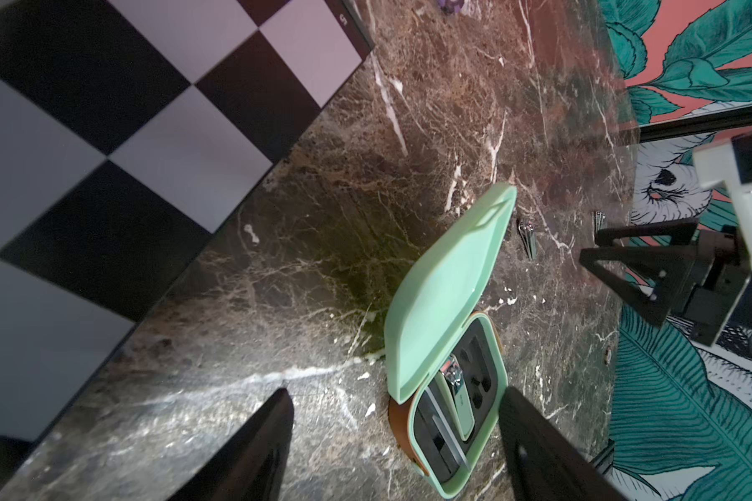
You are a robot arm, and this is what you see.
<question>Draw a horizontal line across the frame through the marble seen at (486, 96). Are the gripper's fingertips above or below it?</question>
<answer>The gripper's fingertips appear below the marble seen at (486, 96) in the frame.</answer>
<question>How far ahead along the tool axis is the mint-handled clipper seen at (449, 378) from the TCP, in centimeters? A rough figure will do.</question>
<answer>Close to 8 cm.</answer>
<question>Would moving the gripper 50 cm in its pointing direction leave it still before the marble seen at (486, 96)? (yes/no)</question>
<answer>No.</answer>
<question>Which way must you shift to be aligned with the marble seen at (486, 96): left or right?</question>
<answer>Looks like right.</answer>
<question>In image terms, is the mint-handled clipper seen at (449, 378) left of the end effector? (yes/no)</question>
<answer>No.</answer>
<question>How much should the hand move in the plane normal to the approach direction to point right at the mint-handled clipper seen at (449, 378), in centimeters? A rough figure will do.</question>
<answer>Go 4 cm right and 8 cm down.</answer>
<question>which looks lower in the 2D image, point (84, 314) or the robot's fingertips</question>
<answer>The robot's fingertips are lower in the 2D image.</answer>
